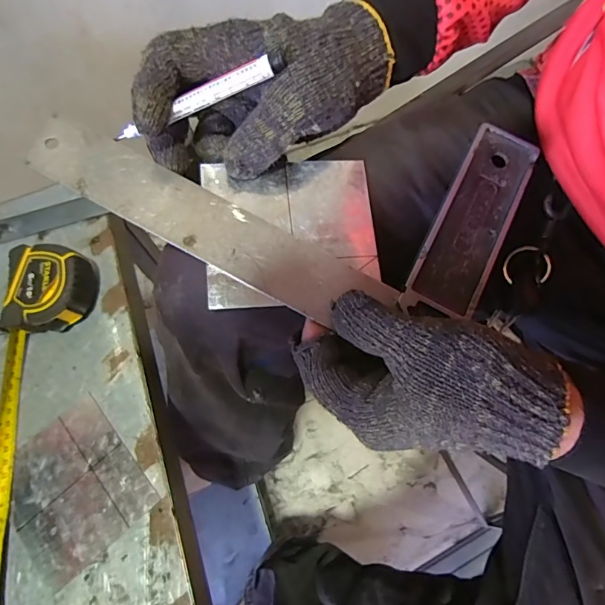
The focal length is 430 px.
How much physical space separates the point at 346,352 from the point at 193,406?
8.06 inches

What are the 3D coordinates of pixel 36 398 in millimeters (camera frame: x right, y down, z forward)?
(-226, 82, 354)

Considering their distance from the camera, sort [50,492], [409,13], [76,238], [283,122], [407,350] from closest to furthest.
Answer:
[407,350] → [283,122] → [409,13] → [50,492] → [76,238]

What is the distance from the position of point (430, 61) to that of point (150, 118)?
20.5 cm

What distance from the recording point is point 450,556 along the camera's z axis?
0.76 m

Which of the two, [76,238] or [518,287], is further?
[76,238]

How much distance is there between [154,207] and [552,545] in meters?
0.34

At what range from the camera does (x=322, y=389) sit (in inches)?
9.67

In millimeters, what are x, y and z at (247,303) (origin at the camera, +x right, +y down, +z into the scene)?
(-34, 1, 264)

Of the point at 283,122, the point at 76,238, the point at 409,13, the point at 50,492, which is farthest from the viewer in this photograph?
the point at 76,238

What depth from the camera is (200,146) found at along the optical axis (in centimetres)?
30.2

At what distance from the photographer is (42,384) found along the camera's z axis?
0.36 meters

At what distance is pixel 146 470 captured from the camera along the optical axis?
0.33 metres

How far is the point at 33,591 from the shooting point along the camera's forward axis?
298 mm

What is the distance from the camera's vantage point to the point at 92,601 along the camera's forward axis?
0.30 m

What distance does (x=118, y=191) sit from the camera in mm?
273

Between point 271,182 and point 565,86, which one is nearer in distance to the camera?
point 271,182

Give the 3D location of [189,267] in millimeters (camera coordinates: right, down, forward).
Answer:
(-73, -22, 276)

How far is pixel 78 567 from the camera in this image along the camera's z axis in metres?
0.30

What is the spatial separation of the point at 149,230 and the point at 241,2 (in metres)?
0.66

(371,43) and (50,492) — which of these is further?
(50,492)

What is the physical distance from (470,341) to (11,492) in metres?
0.35

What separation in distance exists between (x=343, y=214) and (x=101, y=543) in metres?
0.30
